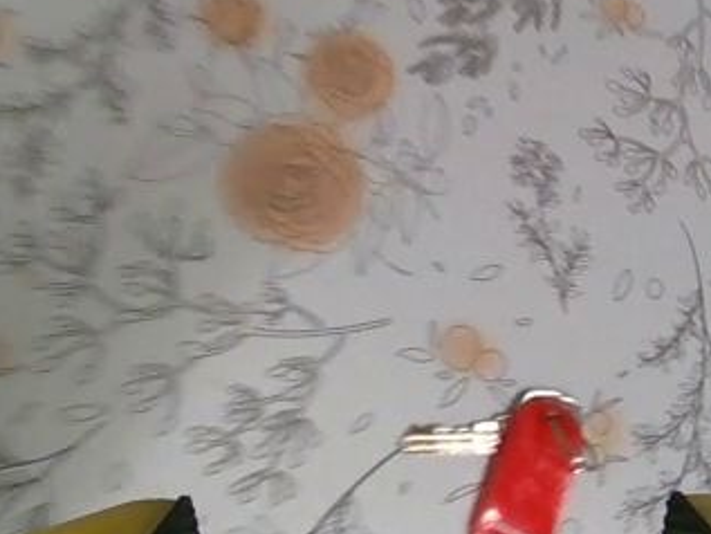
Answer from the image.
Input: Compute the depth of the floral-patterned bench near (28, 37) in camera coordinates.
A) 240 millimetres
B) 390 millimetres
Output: A
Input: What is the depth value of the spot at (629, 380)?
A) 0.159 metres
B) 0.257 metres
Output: B
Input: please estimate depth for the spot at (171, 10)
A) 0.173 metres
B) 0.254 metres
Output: B
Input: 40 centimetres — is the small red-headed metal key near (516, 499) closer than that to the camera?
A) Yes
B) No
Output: A
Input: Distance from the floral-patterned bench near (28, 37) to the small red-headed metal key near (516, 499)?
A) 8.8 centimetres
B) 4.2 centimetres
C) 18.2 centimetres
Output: C
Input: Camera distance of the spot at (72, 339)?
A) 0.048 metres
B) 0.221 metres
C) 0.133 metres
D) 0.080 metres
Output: B
